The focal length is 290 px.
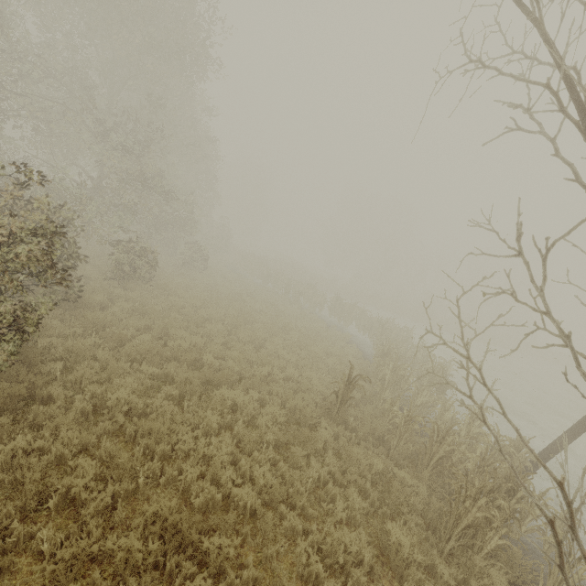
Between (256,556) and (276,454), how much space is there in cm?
197

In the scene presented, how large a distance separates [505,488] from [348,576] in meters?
4.08

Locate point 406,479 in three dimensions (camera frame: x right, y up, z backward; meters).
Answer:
(2.61, -4.27, -6.72)

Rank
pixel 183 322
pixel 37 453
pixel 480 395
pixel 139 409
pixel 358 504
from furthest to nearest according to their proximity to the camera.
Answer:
pixel 480 395 → pixel 183 322 → pixel 139 409 → pixel 358 504 → pixel 37 453

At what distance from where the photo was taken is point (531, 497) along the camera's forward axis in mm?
3078

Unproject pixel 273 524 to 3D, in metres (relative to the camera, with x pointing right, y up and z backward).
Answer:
(-0.34, -3.94, -5.00)

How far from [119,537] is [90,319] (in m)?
6.68

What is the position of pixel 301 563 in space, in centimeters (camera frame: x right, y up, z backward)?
(13, -412, -446)

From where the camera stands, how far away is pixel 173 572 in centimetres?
396

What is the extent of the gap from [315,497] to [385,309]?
32917 millimetres

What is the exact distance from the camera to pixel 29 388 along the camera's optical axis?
20.1 feet

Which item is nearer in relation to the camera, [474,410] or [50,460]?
[50,460]

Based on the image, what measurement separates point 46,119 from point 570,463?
29.2 metres

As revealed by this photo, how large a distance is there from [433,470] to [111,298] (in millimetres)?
13119

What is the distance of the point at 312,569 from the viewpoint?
4449 mm

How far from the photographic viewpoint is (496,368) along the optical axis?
25.5 meters

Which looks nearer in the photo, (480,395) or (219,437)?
(219,437)

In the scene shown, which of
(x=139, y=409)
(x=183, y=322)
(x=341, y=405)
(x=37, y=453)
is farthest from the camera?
(x=183, y=322)

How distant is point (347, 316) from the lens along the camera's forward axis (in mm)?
21594

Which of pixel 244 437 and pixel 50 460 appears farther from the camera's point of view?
pixel 244 437

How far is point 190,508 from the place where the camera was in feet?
16.3
